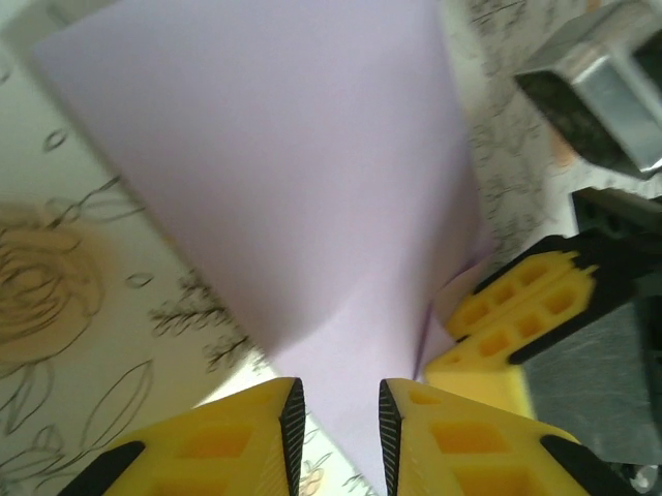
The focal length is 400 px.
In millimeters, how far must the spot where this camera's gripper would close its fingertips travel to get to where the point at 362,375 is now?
39

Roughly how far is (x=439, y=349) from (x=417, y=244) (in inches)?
1.57

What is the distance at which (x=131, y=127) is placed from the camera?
0.077 m

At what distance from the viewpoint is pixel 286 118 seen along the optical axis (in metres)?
0.098

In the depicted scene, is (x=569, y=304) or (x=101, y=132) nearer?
(x=101, y=132)

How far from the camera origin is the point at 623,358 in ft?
0.353

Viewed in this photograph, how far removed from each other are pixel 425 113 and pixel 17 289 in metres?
0.116

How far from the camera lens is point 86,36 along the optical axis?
0.070m

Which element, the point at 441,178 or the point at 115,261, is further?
the point at 441,178

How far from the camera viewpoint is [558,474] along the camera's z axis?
0.177 ft

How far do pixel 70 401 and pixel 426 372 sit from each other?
108mm

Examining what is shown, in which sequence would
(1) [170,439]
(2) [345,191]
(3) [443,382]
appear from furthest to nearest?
(3) [443,382]
(2) [345,191]
(1) [170,439]

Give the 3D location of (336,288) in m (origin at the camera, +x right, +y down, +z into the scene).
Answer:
(0.001, 0.012, 0.118)

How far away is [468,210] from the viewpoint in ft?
0.504

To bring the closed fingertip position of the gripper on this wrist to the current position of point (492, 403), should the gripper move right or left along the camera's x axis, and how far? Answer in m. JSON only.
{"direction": "right", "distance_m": 0.047}

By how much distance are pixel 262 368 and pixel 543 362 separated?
0.251 feet

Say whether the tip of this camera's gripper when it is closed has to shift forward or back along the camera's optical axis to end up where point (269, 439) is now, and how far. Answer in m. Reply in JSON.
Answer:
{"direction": "back", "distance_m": 0.030}

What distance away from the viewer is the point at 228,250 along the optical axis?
9.4 cm

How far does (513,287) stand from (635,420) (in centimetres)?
5.1

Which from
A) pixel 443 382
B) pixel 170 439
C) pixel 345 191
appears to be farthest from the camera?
pixel 443 382

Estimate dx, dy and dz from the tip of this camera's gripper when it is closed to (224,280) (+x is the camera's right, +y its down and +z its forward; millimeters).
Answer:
(-28, -27, 2)

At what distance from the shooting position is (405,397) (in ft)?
0.256

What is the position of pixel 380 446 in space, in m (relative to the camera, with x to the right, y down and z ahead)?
(0.016, 0.071, 0.144)

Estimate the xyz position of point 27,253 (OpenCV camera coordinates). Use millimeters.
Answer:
(-54, 1, 70)

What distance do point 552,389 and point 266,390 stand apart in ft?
0.268

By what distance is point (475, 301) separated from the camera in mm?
153

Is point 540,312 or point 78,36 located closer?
point 78,36
